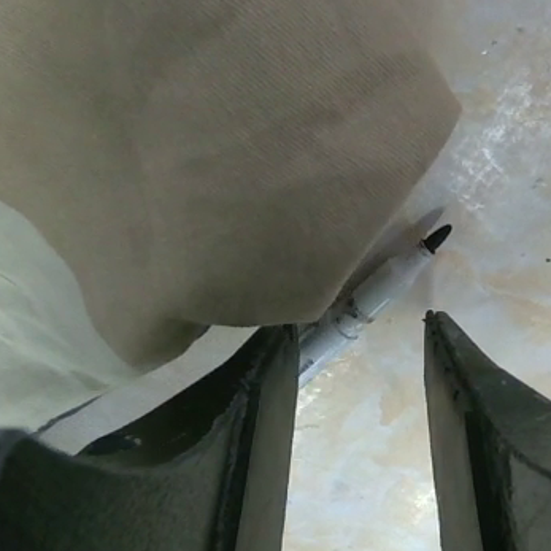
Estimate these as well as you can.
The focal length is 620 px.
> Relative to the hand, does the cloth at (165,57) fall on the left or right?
Left.
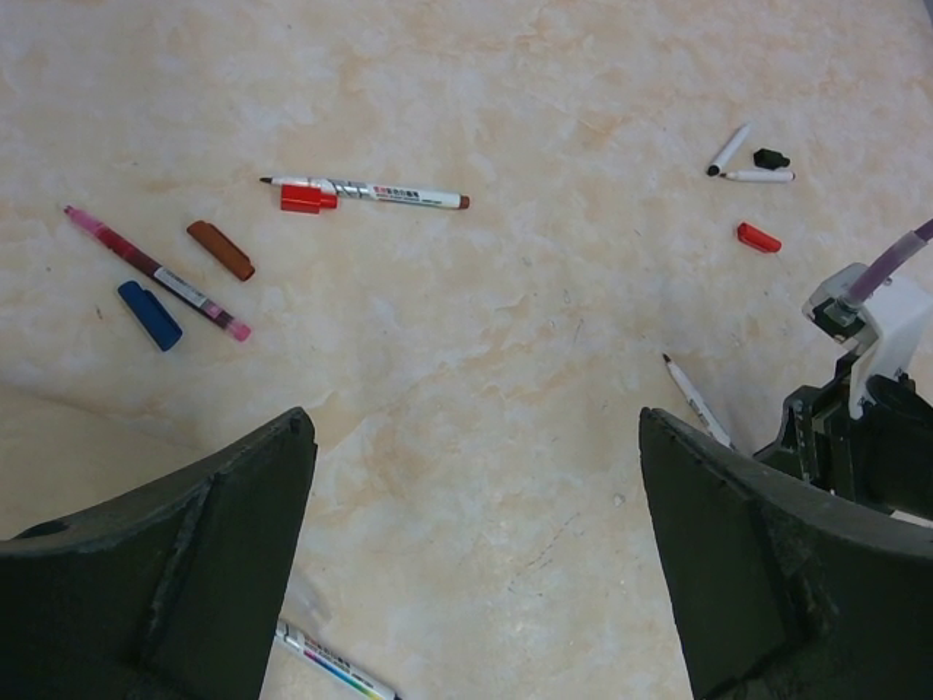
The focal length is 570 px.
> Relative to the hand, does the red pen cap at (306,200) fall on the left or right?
Left.
